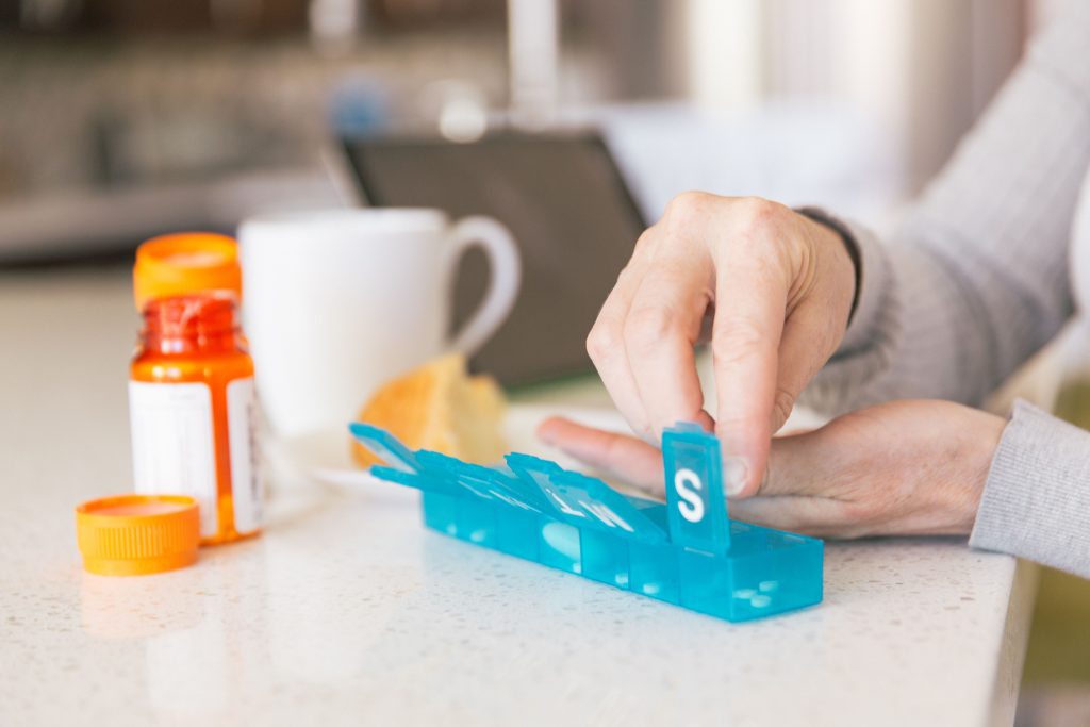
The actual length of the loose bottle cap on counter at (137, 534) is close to 0.04 m.
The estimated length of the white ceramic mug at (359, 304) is 0.12 m.
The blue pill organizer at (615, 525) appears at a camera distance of 0.54 m.
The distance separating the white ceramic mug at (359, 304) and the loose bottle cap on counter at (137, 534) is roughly 0.21 m.
